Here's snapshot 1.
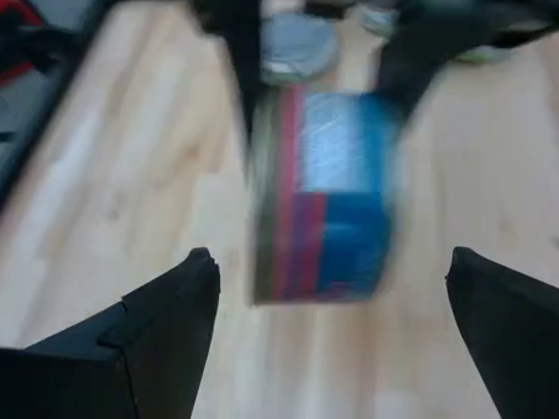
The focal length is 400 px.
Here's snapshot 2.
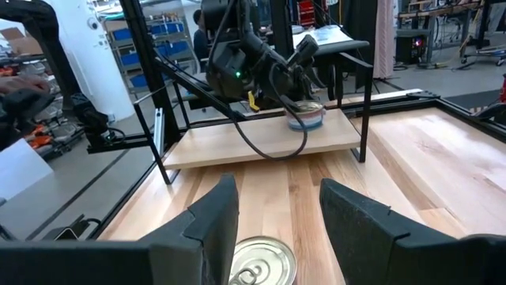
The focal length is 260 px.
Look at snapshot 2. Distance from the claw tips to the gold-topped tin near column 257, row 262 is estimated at 20cm.
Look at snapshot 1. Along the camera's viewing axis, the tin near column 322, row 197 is 12cm out.
